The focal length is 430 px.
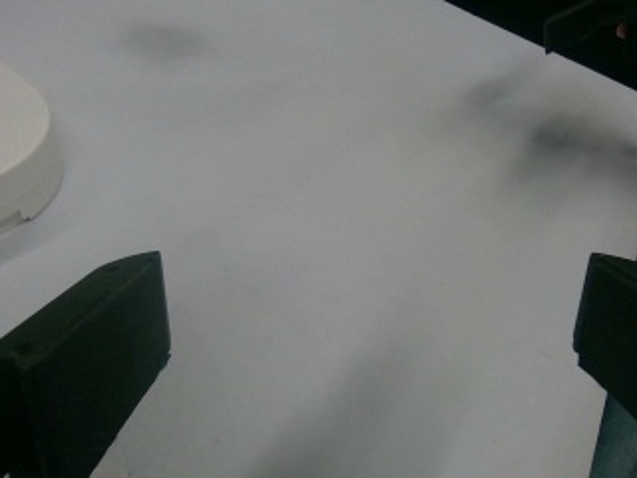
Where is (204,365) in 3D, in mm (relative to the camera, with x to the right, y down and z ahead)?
(-43, 47, 163)

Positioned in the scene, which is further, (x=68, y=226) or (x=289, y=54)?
(x=289, y=54)

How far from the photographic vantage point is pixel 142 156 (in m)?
0.232

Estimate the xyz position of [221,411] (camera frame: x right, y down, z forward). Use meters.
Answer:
(-0.034, 0.061, 0.153)

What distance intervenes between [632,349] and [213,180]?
0.201 m

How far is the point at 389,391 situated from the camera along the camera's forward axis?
6.78 inches

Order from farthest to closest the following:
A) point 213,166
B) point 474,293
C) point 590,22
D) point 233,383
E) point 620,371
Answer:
point 590,22, point 213,166, point 474,293, point 233,383, point 620,371

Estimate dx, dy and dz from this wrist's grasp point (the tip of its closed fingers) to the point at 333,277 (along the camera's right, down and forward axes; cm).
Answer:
(-0.6, 1.1, 9.2)

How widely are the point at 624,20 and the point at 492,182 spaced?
0.143 metres

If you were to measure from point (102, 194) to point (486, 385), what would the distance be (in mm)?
196

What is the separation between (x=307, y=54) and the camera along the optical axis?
35.4cm

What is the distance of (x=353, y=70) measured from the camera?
353 mm

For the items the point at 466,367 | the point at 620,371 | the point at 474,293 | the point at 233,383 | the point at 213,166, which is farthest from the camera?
the point at 213,166

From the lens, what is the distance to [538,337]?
0.682ft

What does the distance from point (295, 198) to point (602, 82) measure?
0.427 m

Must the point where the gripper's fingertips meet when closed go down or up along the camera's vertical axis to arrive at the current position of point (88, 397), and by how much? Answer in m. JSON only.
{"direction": "down", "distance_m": 0.017}

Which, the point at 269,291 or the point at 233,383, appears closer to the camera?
the point at 233,383

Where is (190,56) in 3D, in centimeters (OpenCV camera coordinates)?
(-9.1, -13.0, 31.0)

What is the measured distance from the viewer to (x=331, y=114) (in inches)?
11.90

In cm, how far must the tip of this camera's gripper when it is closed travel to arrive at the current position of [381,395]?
8.0

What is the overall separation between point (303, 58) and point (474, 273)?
22.3cm

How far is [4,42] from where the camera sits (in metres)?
0.268

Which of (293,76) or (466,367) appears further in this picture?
(293,76)

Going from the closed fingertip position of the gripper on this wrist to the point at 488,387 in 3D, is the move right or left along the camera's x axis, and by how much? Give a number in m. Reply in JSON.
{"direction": "right", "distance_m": 0.060}

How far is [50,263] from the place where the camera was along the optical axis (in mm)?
177

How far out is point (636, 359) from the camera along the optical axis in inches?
2.66

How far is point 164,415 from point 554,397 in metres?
0.162
